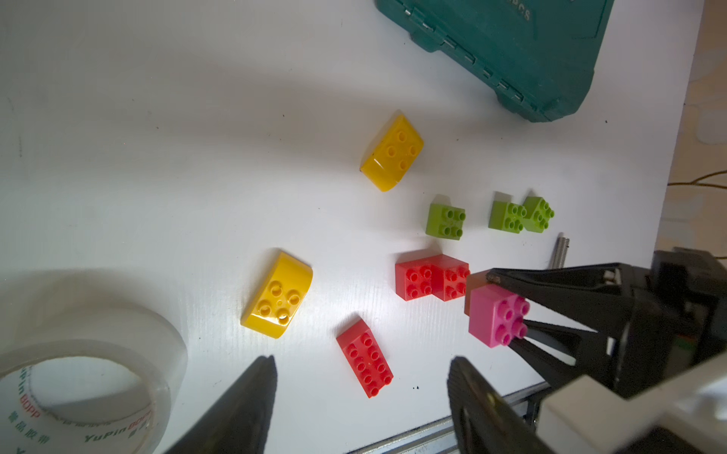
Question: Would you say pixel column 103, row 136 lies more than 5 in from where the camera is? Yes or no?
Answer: Yes.

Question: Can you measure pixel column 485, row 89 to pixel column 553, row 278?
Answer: Roughly 20.3 cm.

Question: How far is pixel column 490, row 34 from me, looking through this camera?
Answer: Around 21.0 cm.

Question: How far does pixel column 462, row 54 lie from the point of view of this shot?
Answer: Looks like 22.7 cm.

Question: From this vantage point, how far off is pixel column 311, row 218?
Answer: It's roughly 22.1 cm from the lens.

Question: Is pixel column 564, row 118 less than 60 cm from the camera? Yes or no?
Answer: Yes.

